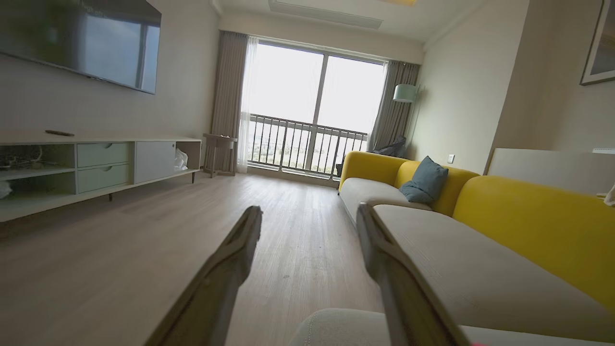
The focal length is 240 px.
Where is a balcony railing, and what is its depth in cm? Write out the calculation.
Pixel: (295, 145)
Edges: (301, 171), (309, 123)
Size in the image = sqrt((309 - 301)**2 + (171 - 123)**2) = 49 px
Real size ~ 77.2 cm
Distance from the camera = focal length * real size / size in the image = 240 * 77.2 / 49 = 378.1 cm
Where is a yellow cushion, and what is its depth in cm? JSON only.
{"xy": [549, 222], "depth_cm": 92.3}
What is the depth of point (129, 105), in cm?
195.6
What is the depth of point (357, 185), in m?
2.191
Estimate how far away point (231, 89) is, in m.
3.399
